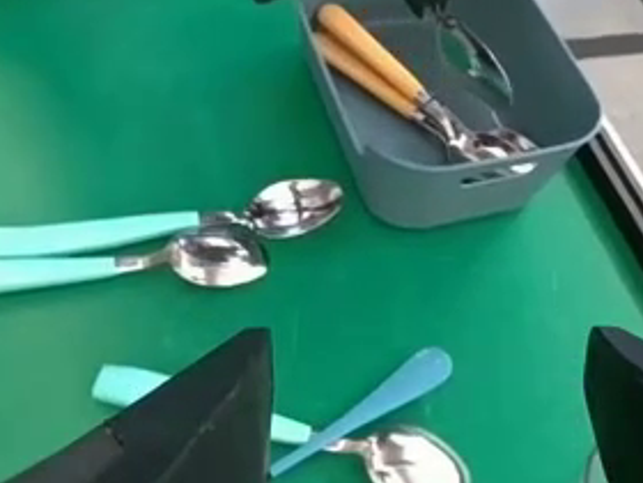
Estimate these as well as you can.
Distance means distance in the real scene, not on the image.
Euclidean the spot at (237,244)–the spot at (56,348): 10.9 centimetres
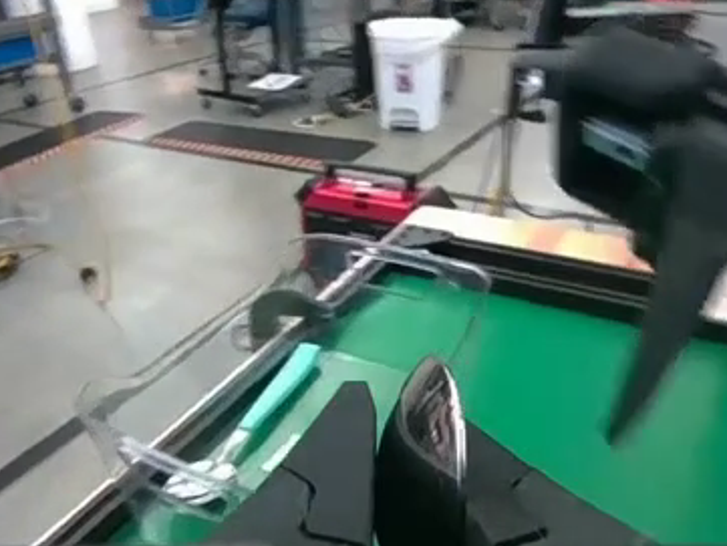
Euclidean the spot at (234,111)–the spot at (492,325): 416.6 centimetres
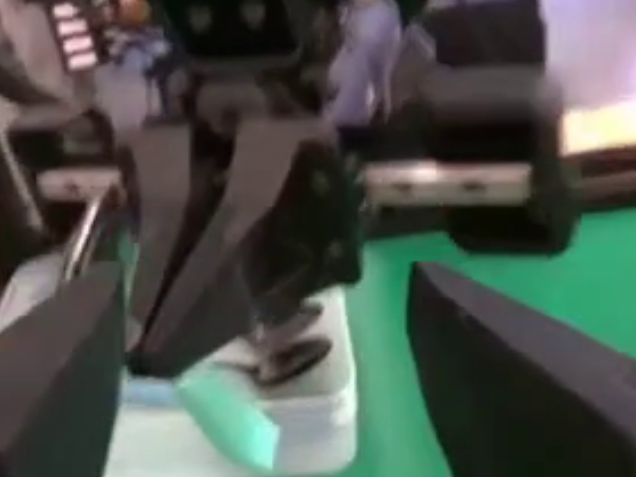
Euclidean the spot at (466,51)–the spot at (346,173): 159.0 centimetres
